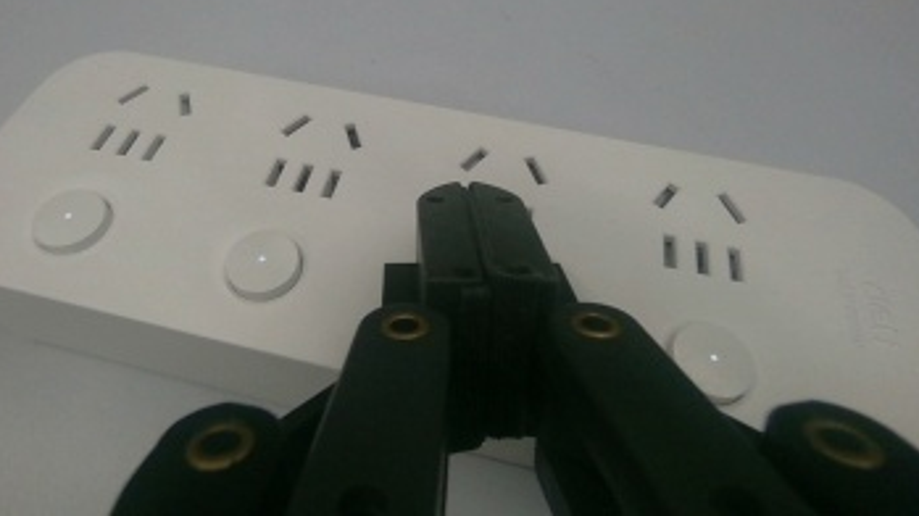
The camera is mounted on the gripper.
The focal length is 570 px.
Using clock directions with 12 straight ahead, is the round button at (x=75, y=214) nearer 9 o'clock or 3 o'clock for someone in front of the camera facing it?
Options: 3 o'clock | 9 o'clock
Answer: 3 o'clock
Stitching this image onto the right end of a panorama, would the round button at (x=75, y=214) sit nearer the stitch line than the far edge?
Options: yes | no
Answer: yes
